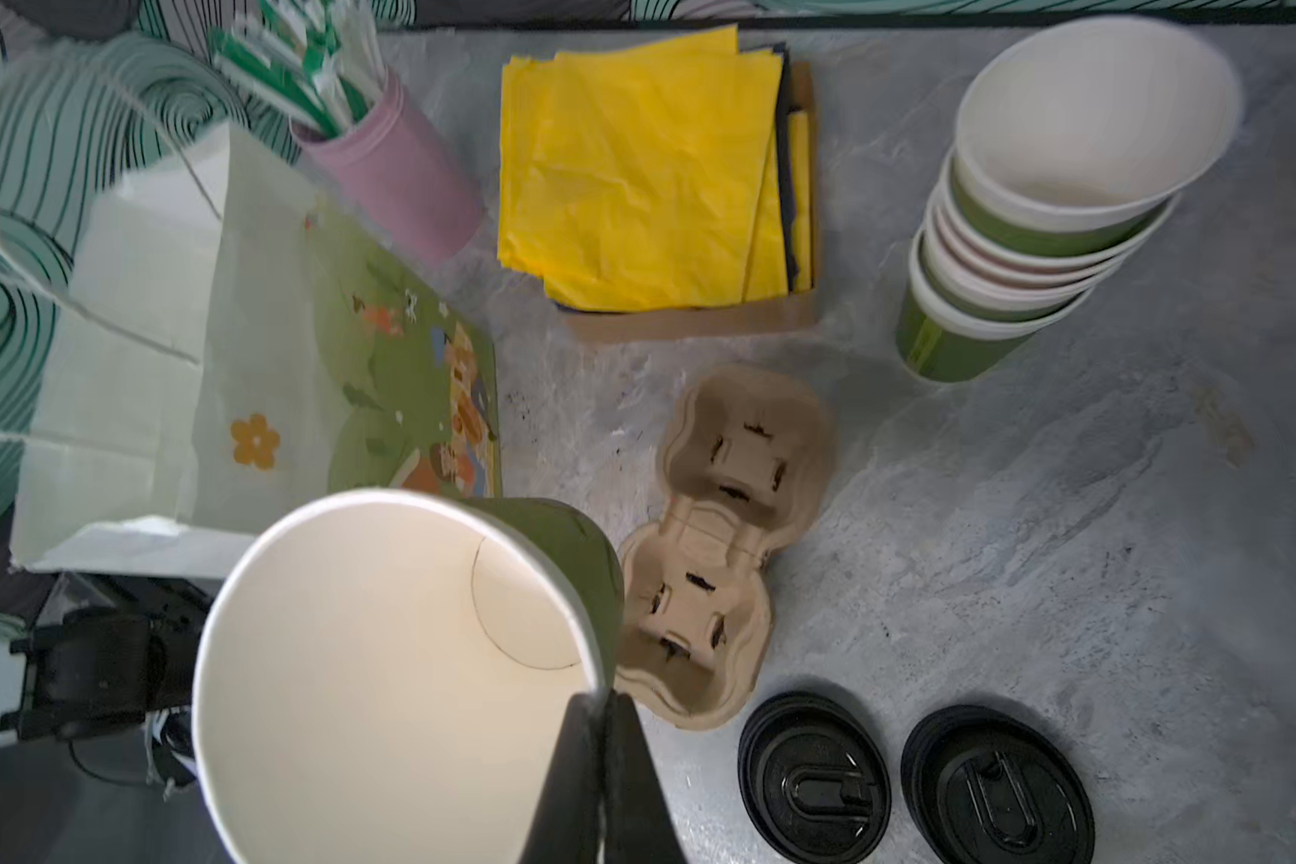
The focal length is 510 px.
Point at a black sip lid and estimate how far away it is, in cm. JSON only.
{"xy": [811, 766], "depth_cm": 31.8}
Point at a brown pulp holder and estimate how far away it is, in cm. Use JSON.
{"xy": [745, 453], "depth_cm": 36.5}
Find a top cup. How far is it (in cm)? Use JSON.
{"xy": [1100, 112], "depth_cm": 20.1}
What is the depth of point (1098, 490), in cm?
33.0
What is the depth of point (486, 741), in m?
0.14
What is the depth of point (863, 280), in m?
0.41
